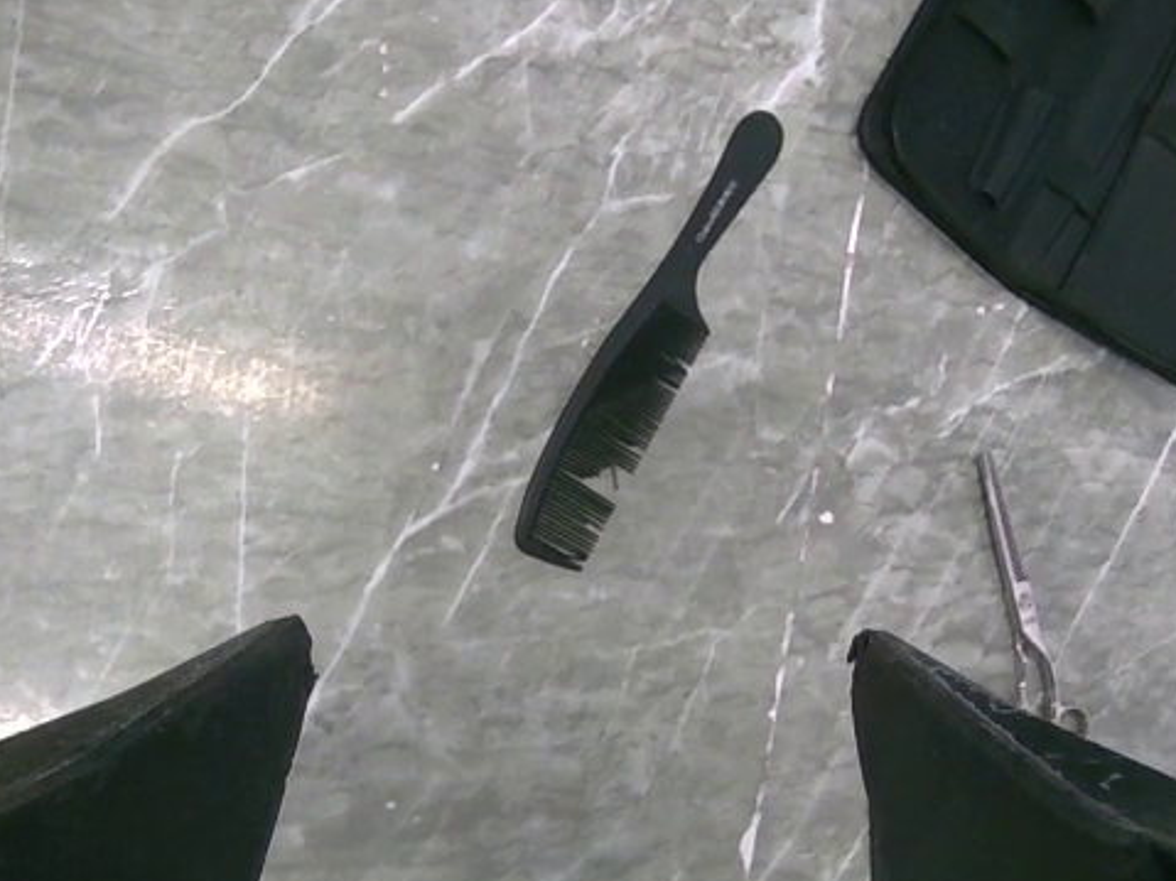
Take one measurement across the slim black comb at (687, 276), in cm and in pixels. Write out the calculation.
True span ≈ 20.6 cm
Edge pixels: (535, 559), (772, 118)
Span in pixels = √((772 - 535)² + (559 - 118)²) = 501 px
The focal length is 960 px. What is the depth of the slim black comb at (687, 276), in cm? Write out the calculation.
Distance = focal length × true span / span in pixels = 960 × 20.6 / 501 = 39.5 cm
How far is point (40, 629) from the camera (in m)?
0.317
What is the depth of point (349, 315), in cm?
34.6
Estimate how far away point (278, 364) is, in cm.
33.9
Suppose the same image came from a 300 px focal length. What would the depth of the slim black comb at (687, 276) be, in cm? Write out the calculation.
Distance = focal length × true span / span in pixels = 300 × 20.6 / 501 = 12.3 cm
